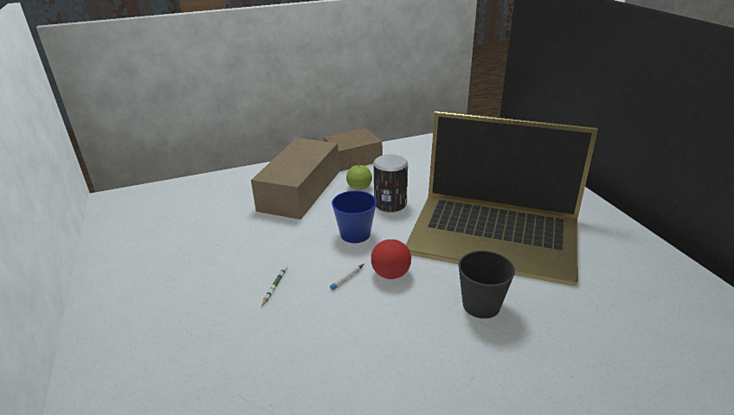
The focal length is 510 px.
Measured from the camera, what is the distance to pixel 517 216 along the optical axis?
106.6cm

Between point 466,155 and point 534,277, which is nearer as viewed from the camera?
point 534,277

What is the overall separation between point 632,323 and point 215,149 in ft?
3.645

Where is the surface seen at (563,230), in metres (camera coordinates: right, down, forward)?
(0.395, 0.046, 1.019)

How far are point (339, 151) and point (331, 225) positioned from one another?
24.6 centimetres

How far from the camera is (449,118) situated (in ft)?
3.463

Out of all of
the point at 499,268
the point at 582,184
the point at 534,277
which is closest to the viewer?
the point at 499,268

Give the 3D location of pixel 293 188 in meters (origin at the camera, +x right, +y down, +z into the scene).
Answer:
(-0.153, -0.039, 1.056)

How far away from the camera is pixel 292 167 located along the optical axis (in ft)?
3.696

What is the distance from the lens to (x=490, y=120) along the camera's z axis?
1030 millimetres

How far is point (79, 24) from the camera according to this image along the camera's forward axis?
3.833 feet

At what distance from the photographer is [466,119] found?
1.044m

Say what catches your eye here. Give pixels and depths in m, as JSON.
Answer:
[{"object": "cup", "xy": [354, 223], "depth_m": 0.982}, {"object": "pencil", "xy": [345, 277], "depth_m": 0.916}, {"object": "box", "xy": [295, 178], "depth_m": 1.083}]

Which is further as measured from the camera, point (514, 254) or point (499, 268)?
point (514, 254)

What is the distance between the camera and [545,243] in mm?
983

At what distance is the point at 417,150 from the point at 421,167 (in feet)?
0.311

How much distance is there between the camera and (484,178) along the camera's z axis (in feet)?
3.558

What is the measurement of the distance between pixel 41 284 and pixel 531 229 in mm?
877
